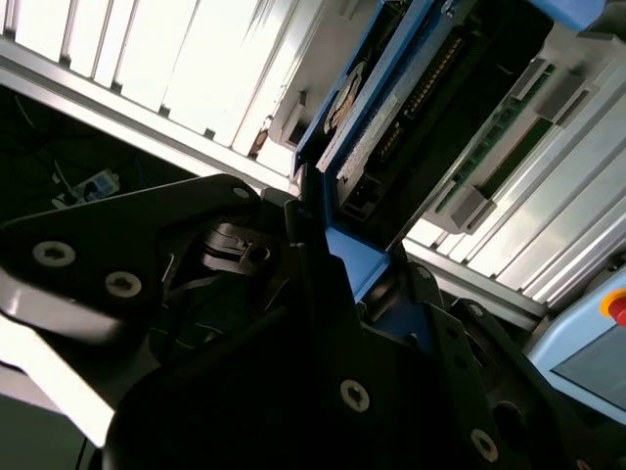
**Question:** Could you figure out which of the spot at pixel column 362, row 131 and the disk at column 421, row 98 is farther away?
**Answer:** The more distant is the spot at pixel column 362, row 131.

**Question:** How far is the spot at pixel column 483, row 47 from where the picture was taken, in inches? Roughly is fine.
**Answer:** Approximately 4 in.

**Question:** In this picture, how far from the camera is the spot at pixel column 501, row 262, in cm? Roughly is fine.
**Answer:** It's 40 cm away.

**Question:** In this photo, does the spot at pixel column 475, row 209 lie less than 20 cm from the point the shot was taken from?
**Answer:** No

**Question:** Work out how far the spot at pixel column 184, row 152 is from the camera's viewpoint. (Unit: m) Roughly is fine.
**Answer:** Close to 0.34 m.

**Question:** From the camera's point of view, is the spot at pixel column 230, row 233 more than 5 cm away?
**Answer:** Yes

